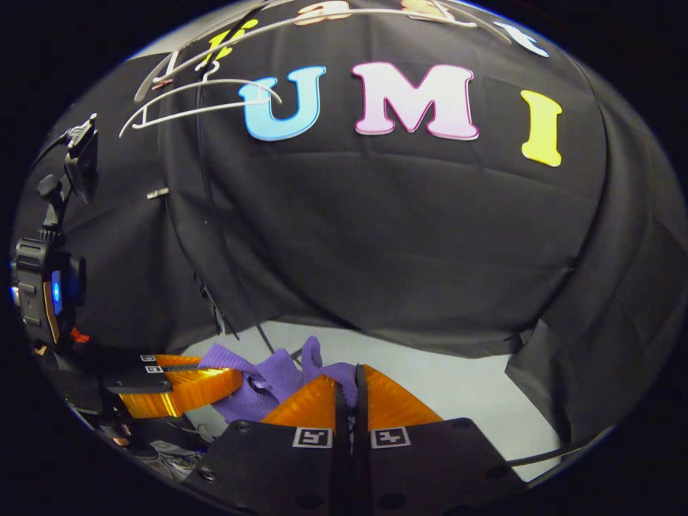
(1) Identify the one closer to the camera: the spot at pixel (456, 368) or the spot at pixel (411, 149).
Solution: spot at pixel (411, 149)
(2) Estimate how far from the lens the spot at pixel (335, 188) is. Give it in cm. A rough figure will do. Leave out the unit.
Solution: 67
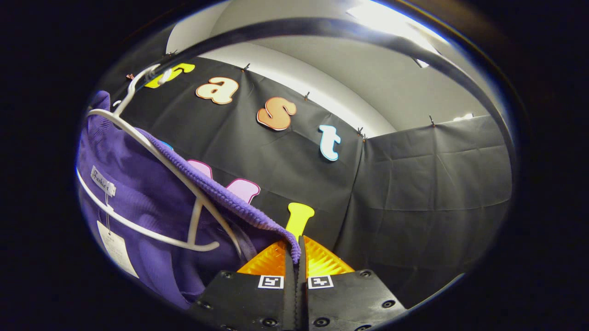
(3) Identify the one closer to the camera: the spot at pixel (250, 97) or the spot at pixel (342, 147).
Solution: spot at pixel (250, 97)
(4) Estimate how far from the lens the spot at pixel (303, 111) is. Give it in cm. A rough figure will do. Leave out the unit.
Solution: 88
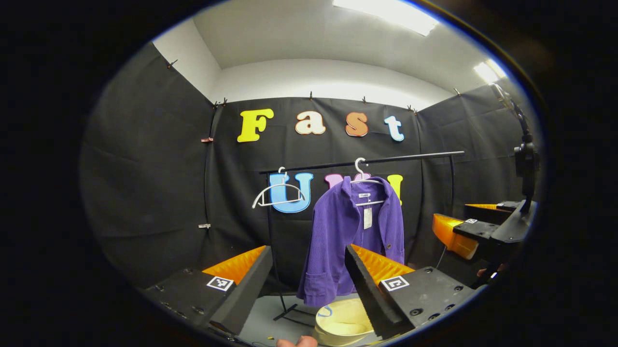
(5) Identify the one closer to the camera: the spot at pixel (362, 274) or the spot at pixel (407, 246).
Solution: spot at pixel (362, 274)
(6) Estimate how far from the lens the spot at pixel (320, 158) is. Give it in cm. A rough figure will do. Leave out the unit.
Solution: 112
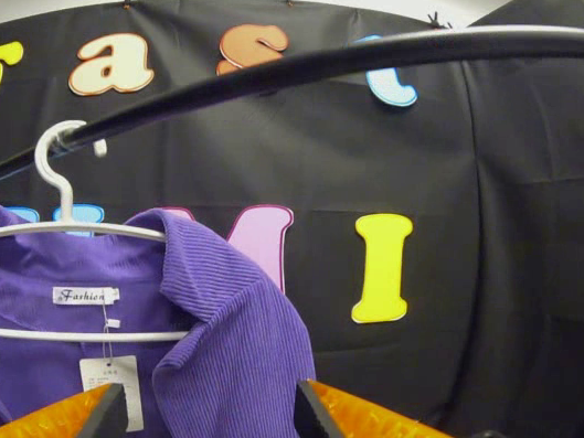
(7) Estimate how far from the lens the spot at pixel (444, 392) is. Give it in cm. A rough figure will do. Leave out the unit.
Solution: 86
